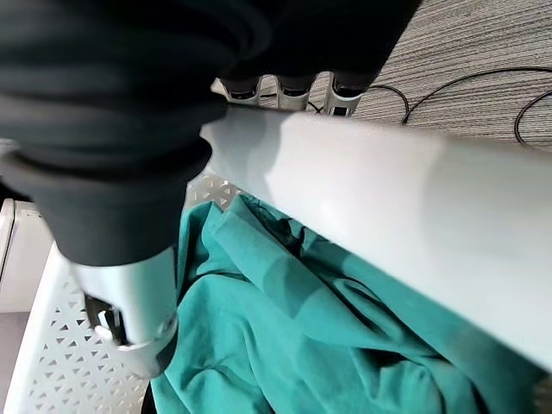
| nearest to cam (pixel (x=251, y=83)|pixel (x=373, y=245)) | pixel (x=373, y=245) |
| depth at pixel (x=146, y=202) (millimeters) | 61 |
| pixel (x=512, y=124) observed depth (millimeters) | 479 |
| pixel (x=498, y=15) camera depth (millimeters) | 519 |
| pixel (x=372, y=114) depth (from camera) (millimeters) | 668 |
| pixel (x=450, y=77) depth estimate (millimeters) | 562 |
